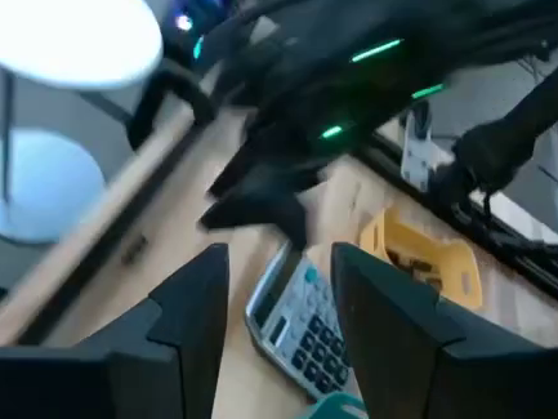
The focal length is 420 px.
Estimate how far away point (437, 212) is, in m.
0.670
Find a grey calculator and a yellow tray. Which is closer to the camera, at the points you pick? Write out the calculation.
Grey calculator: pixel (299, 322), depth ≈ 42.6 cm
Yellow tray: pixel (424, 254), depth ≈ 58.4 cm
Comparison: 42.6 < 58.4
Closer: grey calculator
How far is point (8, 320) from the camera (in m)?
0.324
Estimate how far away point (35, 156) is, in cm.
131.6
